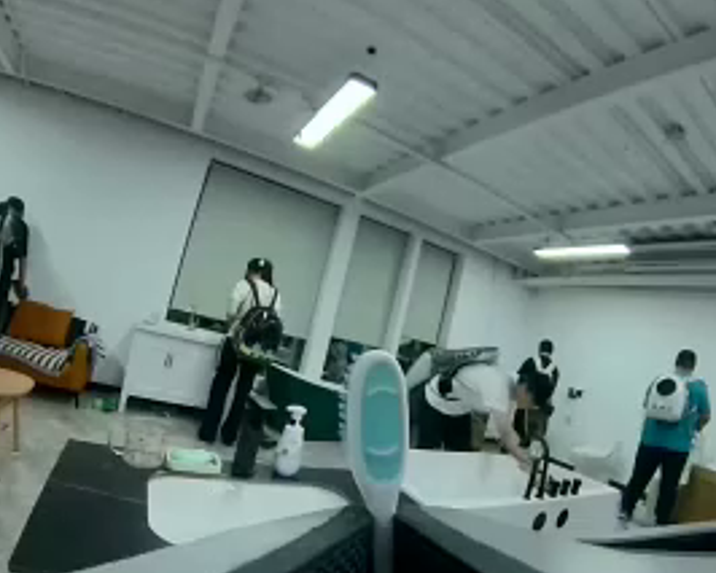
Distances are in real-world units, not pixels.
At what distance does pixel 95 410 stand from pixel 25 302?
3.937 feet

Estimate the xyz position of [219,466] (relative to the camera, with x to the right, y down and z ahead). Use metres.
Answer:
(-0.314, 0.401, 0.840)

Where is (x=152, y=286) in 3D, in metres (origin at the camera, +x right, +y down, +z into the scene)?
(-2.078, -0.016, 3.888)

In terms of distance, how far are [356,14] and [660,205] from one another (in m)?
3.05

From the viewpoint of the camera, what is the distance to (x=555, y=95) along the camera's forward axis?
2.32m

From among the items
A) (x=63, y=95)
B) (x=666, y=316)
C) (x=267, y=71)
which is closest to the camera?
(x=267, y=71)

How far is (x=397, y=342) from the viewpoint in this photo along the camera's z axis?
16.698 feet

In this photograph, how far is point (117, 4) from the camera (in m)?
2.33

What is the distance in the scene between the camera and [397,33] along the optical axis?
7.428ft

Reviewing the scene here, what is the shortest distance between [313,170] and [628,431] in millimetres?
4815

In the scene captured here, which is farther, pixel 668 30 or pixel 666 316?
pixel 666 316

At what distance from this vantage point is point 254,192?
174.44 inches

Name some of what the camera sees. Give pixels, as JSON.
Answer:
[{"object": "teal toothbrush", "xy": [372, 423]}]

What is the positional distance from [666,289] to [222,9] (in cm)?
524.0

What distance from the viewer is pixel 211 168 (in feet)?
13.80

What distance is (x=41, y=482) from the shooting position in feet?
5.58

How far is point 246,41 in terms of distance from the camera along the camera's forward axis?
8.605ft

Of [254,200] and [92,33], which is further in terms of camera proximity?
[254,200]
